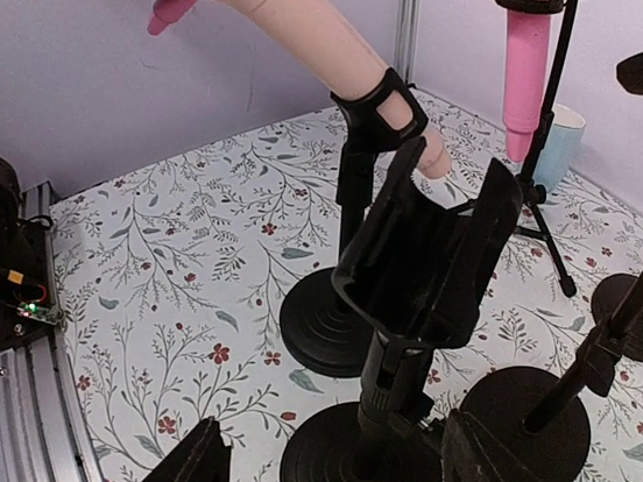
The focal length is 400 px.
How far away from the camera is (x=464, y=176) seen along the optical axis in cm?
51.8

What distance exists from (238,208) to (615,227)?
50.1 cm

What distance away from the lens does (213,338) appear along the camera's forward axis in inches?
13.16

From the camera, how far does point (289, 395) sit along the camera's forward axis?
295 mm

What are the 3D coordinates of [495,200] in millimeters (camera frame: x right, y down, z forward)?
(43, -10, 92)

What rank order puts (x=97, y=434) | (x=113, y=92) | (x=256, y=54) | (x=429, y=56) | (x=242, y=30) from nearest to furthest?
(x=97, y=434), (x=113, y=92), (x=242, y=30), (x=256, y=54), (x=429, y=56)

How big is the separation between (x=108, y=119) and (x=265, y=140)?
253 millimetres

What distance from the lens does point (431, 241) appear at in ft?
0.358

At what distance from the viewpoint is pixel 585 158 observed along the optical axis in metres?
0.547

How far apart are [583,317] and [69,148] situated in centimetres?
72.0

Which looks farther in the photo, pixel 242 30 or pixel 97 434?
pixel 242 30

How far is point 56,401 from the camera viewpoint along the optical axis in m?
0.274

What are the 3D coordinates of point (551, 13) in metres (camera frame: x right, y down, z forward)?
(0.154, -0.152, 0.204)

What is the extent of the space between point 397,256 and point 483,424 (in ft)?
0.736

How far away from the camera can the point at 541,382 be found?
0.277 m

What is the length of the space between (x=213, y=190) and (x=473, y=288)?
0.450 meters

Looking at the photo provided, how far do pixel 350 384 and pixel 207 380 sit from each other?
115 mm

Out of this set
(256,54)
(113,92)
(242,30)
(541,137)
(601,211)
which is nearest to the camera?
(541,137)

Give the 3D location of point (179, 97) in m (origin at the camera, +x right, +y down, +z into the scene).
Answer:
(-0.231, -0.233, 0.590)

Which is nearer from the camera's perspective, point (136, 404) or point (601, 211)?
point (136, 404)

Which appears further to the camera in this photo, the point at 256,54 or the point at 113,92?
the point at 256,54

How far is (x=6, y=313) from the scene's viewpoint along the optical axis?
32.6 centimetres

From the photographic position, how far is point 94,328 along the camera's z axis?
33.4 cm
